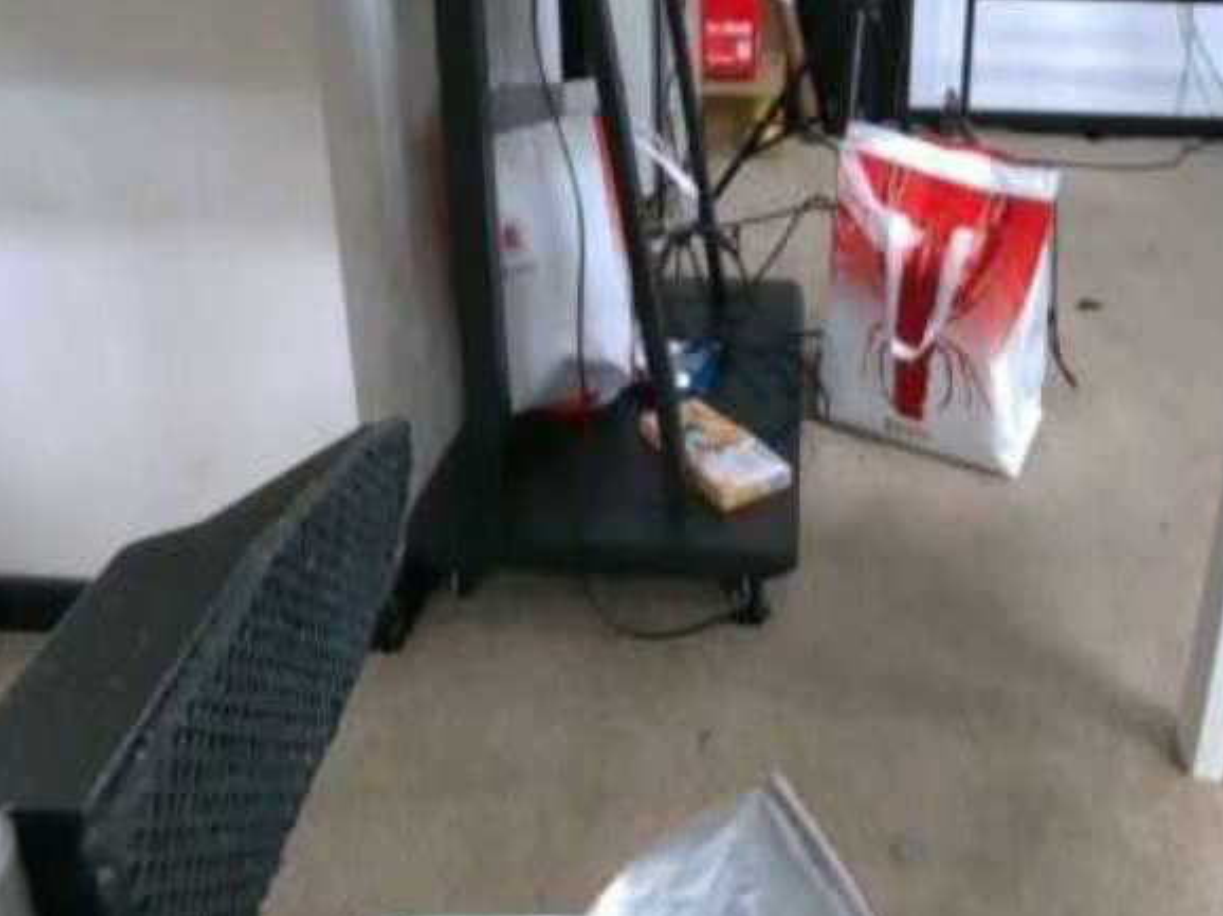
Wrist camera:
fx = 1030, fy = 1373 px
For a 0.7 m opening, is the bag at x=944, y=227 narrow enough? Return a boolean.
True
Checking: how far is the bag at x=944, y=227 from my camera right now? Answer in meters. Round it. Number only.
1.3
